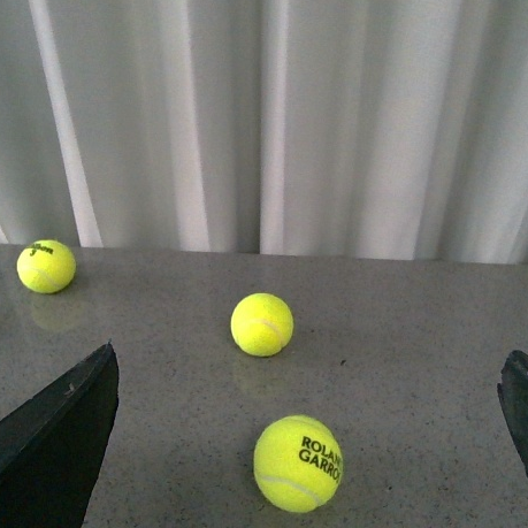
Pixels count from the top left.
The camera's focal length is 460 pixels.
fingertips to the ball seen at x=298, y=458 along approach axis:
131 millimetres
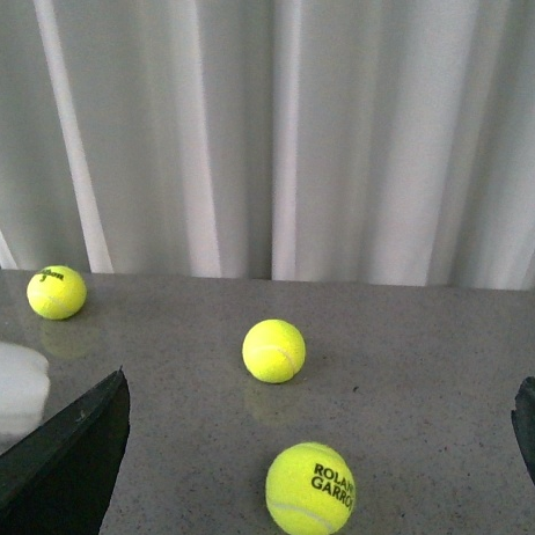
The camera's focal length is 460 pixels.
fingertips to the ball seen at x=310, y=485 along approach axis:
132 millimetres
